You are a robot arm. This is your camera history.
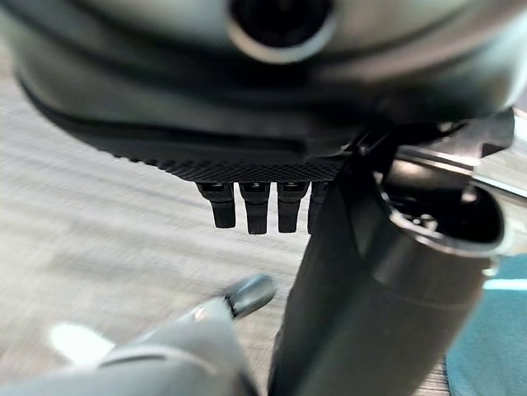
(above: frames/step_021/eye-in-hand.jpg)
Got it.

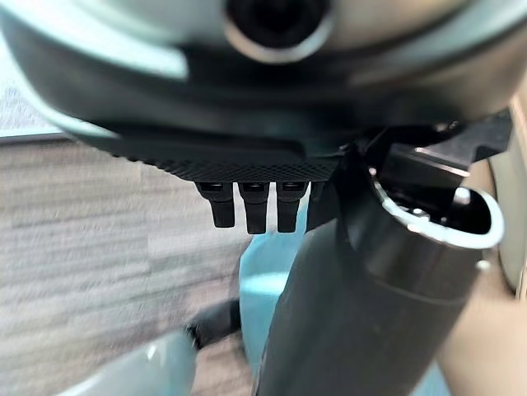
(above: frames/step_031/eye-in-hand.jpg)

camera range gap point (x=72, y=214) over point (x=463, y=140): 49.5 cm
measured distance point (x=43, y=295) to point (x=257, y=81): 70.5 cm
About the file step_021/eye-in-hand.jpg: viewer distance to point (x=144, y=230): 57.2 cm
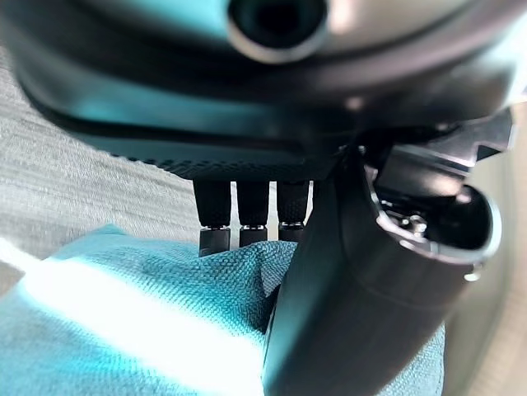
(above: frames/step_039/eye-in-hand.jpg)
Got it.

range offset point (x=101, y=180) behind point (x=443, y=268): 39.8 cm
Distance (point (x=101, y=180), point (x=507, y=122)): 54.3 cm
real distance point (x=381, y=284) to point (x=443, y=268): 1.4 cm
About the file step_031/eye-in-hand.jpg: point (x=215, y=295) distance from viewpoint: 58.8 cm
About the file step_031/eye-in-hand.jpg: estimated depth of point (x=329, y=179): 7.4 cm
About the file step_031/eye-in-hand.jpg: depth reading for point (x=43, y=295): 51.8 cm
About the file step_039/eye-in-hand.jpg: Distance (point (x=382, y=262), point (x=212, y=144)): 5.1 cm
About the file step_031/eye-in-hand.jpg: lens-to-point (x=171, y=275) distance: 57.5 cm
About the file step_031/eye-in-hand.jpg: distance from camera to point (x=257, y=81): 4.7 cm
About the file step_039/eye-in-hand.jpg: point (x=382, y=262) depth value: 6.1 cm
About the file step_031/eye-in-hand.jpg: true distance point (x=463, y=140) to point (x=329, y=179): 3.3 cm
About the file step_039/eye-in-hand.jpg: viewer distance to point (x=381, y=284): 6.3 cm
